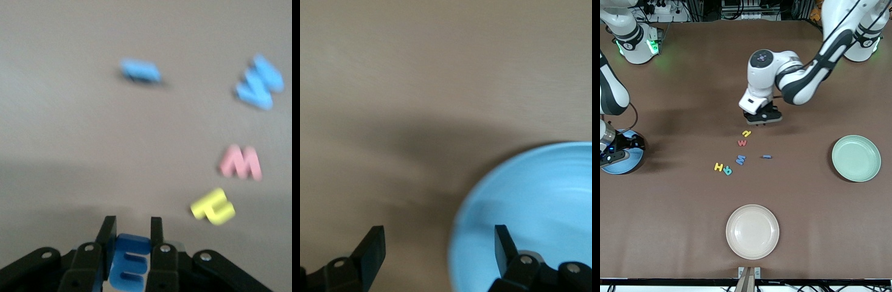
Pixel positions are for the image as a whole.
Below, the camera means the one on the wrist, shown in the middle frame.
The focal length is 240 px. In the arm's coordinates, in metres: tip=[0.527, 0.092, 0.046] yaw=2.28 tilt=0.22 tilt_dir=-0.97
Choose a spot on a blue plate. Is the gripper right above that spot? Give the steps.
Blue plate: pixel (575, 206)
Spot straight below the gripper: (454, 208)
Gap right in the image ≈ 0.099 m
Gap up in the image ≈ 0.008 m
Image right, in the arm's axes = (cos(yaw), sin(yaw)) = (cos(2.28), sin(2.28)) = (-0.651, 0.759)
Image up, in the arm's axes = (-sin(yaw), cos(yaw)) = (-0.759, -0.651)
Move = gap right × image right + gap up × image up = 0.099 × (-0.651, 0.759) + 0.008 × (-0.759, -0.651) = (-0.071, 0.070) m
Target = tip + move = (0.527, 0.092) + (-0.071, 0.070) = (0.456, 0.162) m
Length of the move = √((-0.071)² + 0.070²) = 0.100 m
Lined up (within 0.02 m)? 0.100 ≥ 0.02, so no
